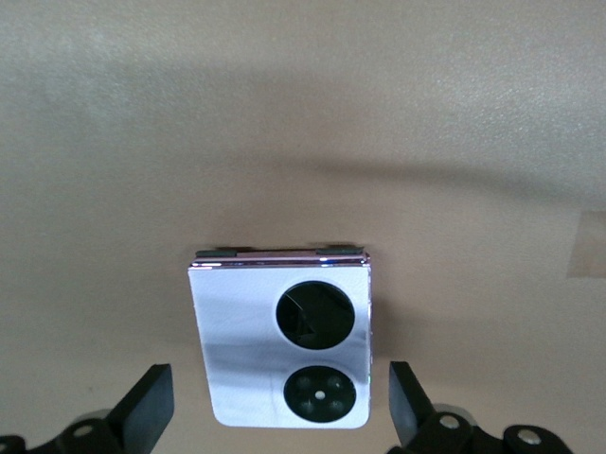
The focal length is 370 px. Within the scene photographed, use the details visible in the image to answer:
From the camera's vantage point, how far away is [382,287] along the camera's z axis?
160mm

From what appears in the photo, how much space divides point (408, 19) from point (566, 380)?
17.0cm

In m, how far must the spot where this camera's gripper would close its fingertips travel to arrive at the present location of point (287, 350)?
0.012

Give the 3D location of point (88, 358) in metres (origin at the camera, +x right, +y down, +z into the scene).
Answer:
(-0.111, 0.065, 0.186)

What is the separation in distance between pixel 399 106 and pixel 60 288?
0.565 feet

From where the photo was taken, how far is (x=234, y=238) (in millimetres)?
158

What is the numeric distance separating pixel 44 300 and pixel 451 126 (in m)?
0.198

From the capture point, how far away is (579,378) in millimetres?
166

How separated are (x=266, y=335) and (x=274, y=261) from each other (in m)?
0.033

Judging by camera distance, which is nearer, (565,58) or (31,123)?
(565,58)

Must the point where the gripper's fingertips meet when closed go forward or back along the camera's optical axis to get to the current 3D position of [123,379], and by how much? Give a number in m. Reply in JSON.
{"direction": "forward", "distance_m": 0.025}

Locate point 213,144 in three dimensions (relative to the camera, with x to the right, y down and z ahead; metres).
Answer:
(-0.036, -0.034, 0.144)

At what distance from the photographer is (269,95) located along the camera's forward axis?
0.136 metres

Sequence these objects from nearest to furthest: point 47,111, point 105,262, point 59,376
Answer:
point 47,111 → point 105,262 → point 59,376

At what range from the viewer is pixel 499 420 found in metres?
0.178

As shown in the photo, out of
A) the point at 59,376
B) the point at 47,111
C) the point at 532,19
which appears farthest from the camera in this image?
the point at 59,376

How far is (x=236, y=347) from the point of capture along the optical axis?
162mm

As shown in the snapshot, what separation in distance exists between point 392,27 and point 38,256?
179 mm

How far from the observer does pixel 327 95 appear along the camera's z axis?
13.5 cm

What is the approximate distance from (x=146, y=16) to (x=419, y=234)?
0.432ft

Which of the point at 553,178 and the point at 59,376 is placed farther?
the point at 59,376

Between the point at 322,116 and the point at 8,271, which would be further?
the point at 8,271

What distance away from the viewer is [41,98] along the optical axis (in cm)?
14.4

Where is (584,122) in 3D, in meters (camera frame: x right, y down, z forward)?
(0.100, -0.039, 0.131)

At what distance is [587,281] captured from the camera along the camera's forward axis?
151 mm

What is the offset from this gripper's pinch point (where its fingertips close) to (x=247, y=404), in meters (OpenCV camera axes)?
(-0.017, 0.020, 0.008)

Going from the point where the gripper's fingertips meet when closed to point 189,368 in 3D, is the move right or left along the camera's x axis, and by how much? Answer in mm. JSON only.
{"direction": "left", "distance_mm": 48}
